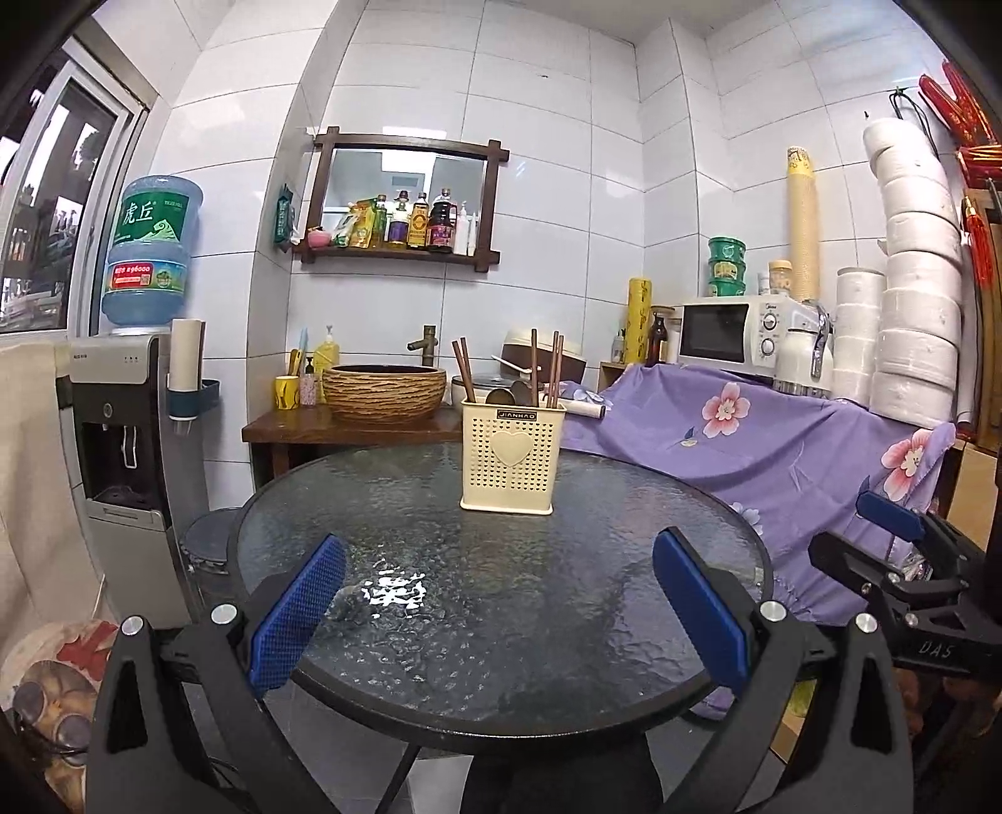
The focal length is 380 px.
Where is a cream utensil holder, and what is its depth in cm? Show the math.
Position in the image: (511, 456)
Edge pixels: (509, 512), (514, 406)
Apparent size = sqrt((514 - 509)^2 + (512 - 406)^2) = 106 px
Physical size: about 15.5 cm
Depth = focal length * physical size / apparent size = 380 * 15.5 / 106 = 55.6 cm
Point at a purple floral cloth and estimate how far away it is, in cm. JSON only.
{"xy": [782, 451], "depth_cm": 71.0}
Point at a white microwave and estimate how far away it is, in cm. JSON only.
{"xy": [729, 334], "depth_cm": 103.7}
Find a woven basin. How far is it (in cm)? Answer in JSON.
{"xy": [384, 391], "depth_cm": 98.4}
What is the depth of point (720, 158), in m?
1.194
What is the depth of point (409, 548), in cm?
42.7
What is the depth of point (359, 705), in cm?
19.4
